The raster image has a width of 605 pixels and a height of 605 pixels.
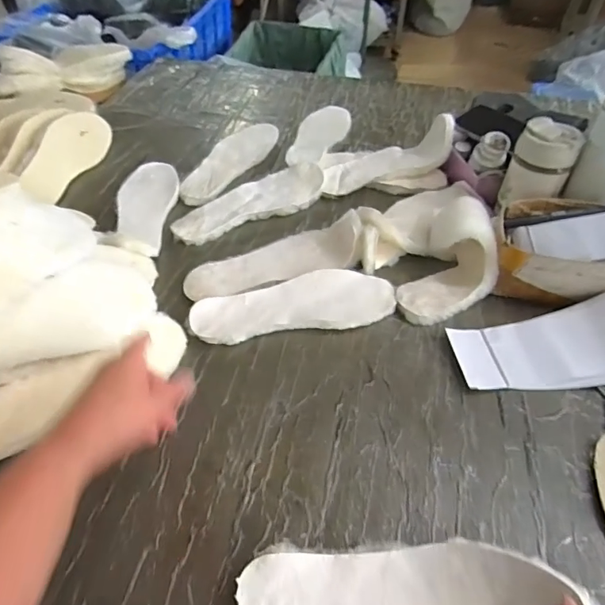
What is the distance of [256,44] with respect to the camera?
165.7 cm

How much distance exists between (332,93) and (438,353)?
728 mm

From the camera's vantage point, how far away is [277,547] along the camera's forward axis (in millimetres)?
413

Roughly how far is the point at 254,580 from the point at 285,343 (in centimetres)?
27.4

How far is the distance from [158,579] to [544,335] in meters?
0.519

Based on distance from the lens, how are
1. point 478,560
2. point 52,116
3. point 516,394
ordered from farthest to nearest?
point 52,116 > point 516,394 > point 478,560

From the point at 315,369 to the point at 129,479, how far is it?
239 mm

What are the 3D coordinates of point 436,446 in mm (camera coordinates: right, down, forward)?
(145, 155, 507)

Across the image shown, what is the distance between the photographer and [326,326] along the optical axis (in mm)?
602

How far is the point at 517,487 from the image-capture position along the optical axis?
0.478 metres

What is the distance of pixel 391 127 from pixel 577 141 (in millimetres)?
396

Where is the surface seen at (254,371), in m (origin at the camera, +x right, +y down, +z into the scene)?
(-0.058, 0.084, 0.569)

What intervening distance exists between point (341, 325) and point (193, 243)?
0.276 metres

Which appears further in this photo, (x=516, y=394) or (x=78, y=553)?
(x=516, y=394)

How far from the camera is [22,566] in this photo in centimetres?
29.1

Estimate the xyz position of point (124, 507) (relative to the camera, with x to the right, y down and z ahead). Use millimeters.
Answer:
(-173, 200, 450)

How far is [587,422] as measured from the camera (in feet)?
1.743

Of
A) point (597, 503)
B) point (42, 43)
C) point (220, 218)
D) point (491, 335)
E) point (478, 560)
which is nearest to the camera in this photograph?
point (478, 560)

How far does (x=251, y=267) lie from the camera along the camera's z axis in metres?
0.673

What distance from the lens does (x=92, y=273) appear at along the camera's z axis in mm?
549

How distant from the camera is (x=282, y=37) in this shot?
1646 millimetres

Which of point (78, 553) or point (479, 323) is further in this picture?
point (479, 323)

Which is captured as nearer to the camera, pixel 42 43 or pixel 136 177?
pixel 136 177
